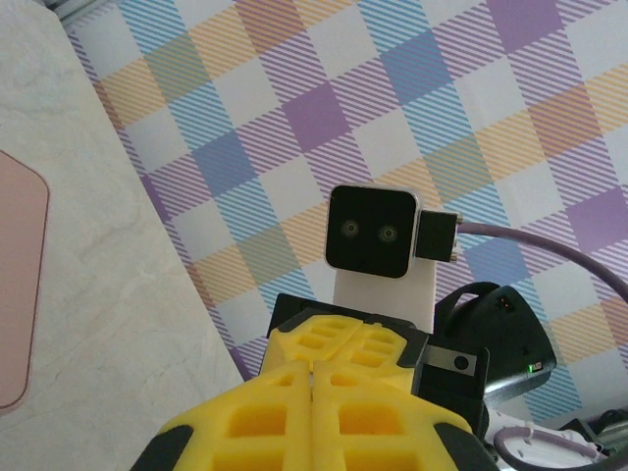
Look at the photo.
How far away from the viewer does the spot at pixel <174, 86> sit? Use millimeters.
650 mm, roughly.
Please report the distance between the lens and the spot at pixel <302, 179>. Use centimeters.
It's 65.8 cm away.
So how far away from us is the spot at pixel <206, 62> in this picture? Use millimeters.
Around 639 mm.
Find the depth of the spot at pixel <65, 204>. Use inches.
Roughly 17.0 in from the viewpoint.
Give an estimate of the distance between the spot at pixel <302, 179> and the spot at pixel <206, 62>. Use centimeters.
About 25.2 cm, straight-line.
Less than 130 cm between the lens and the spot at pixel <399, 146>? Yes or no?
yes
